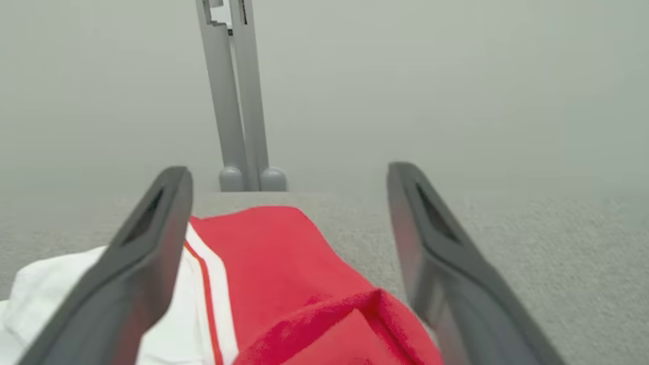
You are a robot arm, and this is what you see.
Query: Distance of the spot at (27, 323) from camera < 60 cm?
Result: Yes.
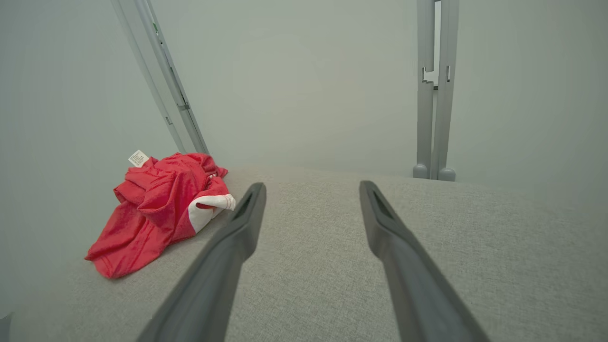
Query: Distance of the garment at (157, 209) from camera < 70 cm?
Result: Yes.
